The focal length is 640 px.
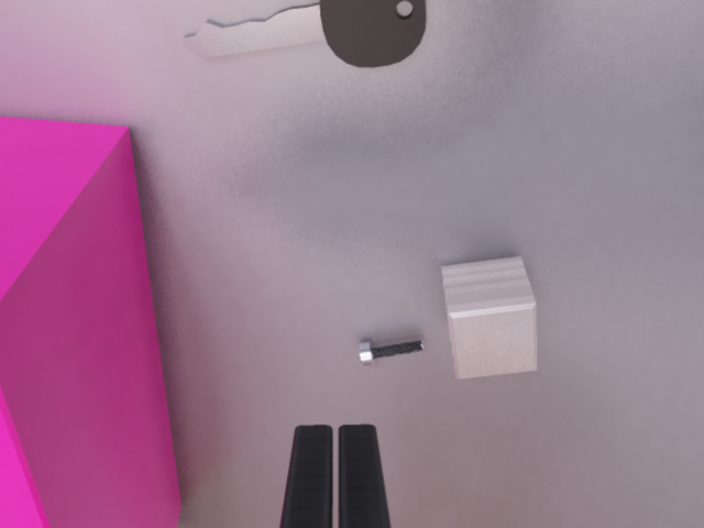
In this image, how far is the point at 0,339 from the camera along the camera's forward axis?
11.0 centimetres

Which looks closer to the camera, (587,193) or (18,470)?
(18,470)

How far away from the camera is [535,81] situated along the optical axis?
157 mm

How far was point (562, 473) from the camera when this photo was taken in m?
0.25

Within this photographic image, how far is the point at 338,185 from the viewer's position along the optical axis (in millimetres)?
175

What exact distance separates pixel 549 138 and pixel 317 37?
64 mm

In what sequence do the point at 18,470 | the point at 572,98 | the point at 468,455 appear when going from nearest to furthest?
1. the point at 18,470
2. the point at 572,98
3. the point at 468,455

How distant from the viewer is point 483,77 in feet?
0.51

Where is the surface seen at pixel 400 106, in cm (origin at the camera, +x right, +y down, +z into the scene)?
(1.2, -4.0, 16.2)

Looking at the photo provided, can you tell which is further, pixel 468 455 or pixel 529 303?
pixel 468 455

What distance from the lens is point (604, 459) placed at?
24.1 cm

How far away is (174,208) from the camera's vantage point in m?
0.18

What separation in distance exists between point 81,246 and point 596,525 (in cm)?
23.3

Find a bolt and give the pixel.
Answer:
(386, 351)

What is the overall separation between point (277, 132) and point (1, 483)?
3.90 inches

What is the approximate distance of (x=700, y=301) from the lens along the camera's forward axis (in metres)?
0.20

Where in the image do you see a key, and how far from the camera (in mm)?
(329, 21), 147 mm

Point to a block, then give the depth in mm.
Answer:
[491,317], 171 mm

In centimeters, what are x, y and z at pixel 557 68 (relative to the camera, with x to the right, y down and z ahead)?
(5.0, -4.7, 15.5)

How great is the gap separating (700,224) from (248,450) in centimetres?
17.1
